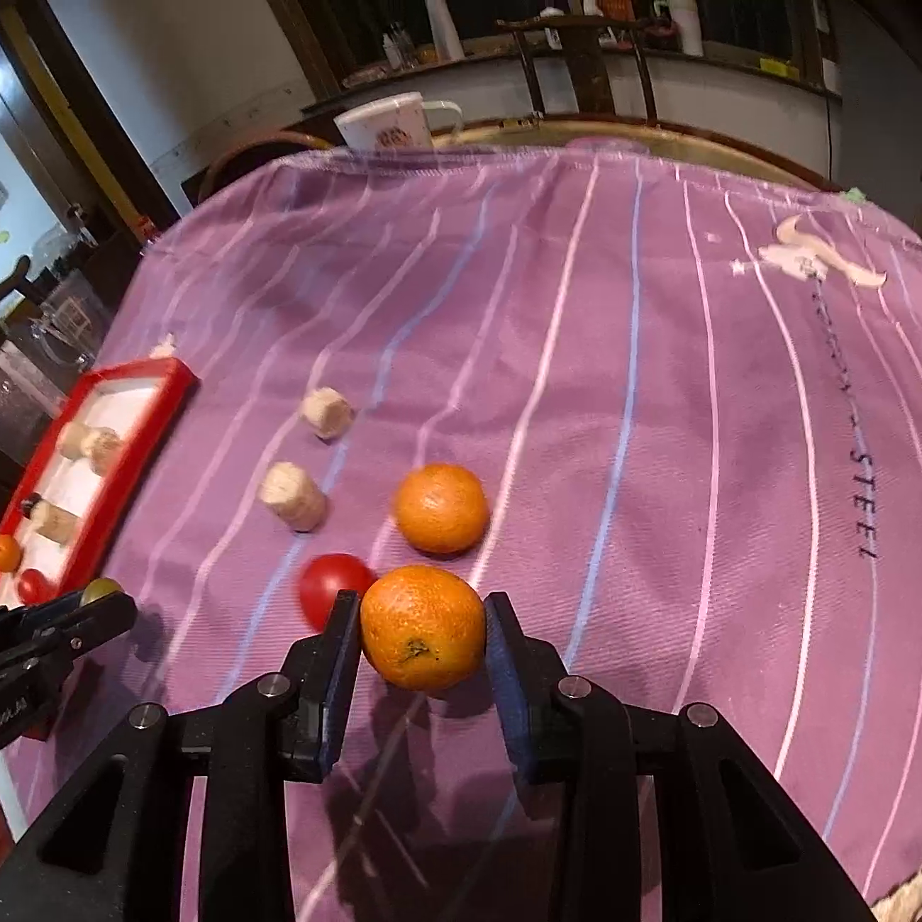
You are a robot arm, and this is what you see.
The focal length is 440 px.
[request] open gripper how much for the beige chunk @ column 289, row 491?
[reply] 0.022 m or so.
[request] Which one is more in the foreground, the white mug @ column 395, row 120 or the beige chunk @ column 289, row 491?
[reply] The beige chunk is closer.
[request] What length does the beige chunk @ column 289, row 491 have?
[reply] I make the beige chunk @ column 289, row 491 about 0.033 m.
